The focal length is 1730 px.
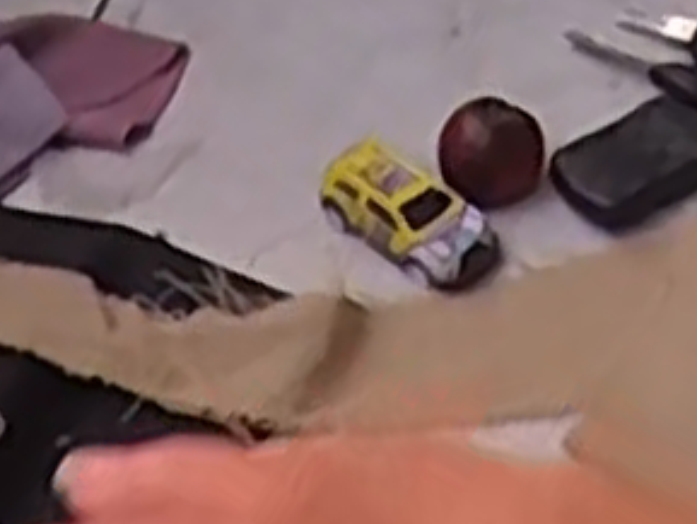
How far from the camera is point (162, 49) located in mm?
644

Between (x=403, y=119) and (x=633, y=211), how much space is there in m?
0.102

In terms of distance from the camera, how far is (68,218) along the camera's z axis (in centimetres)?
59.4

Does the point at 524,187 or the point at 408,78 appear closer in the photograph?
the point at 524,187

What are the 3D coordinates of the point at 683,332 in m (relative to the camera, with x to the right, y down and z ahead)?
(0.103, 0.022, 0.527)

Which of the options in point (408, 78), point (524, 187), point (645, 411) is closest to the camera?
point (645, 411)

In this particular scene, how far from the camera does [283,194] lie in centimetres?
60.0

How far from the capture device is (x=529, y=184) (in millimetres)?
574

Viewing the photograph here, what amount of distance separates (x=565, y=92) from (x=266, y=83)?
0.370 feet

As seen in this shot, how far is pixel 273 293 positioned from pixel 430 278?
5.0 cm

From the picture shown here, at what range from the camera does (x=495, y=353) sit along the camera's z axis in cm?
54.2

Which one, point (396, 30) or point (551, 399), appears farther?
point (396, 30)

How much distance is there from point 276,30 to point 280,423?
0.194 metres

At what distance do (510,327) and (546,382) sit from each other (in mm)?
24

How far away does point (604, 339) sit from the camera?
535 millimetres

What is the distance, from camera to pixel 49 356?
0.542 meters

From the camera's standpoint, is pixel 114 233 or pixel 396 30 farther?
pixel 396 30

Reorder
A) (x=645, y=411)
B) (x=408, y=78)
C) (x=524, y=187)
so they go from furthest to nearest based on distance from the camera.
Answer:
(x=408, y=78) > (x=524, y=187) > (x=645, y=411)

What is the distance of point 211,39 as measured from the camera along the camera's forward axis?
0.656 m

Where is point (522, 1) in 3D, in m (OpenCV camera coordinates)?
(0.066, -0.100, 0.654)

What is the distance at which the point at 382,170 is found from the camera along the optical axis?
1.882 ft

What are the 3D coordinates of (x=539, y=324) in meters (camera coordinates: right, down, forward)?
(0.060, 0.020, 0.546)

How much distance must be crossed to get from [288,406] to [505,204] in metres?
0.104
